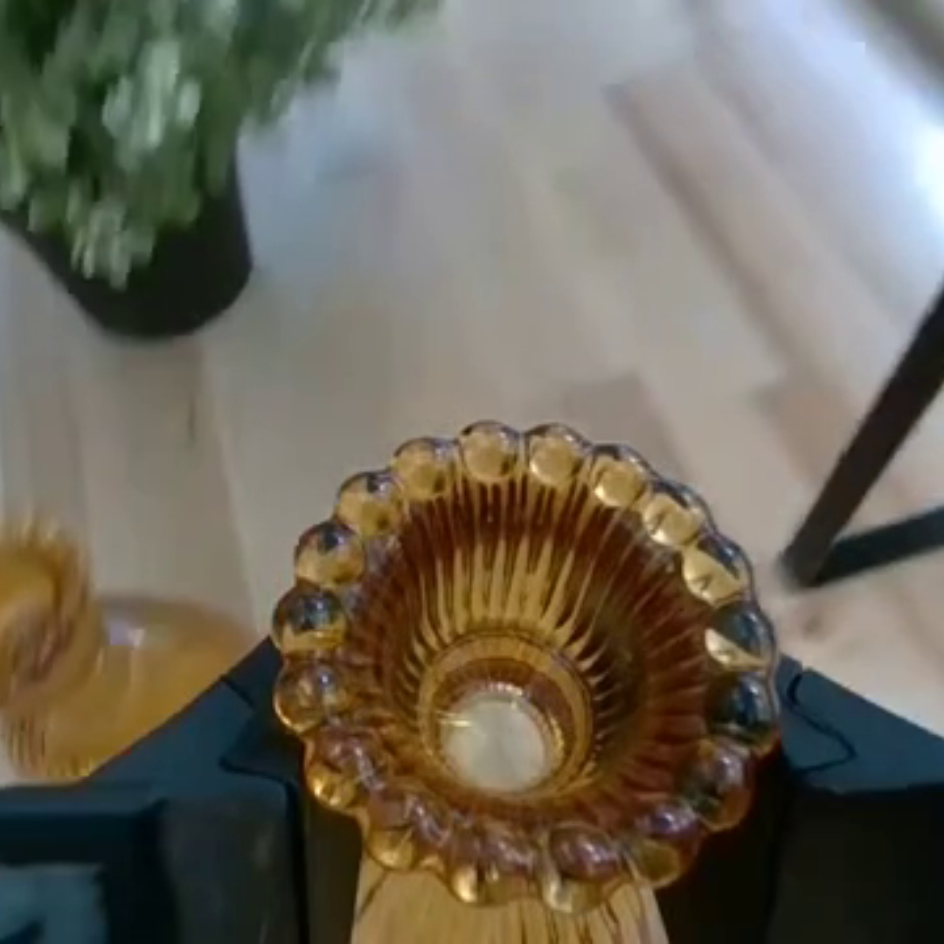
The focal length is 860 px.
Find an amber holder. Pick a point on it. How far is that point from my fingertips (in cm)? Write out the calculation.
Where the fingertips would meet: at (504, 614), depth ≈ 10.9 cm
Amber holder: at (525, 638), depth ≈ 8.3 cm
Ahead = object depth - fingertip depth = 8.3 - 10.9 = -2.6 cm
Right of the fingertips ≈ 0.0 cm
Down from the fingertips ≈ -0.2 cm
Total distance = √(ahead² + right² + down²) = √((-2.6)² + 0.0² + (-0.2)²) = 2.6 cm
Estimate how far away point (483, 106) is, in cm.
34.4
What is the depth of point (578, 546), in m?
0.078
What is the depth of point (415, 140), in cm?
33.7
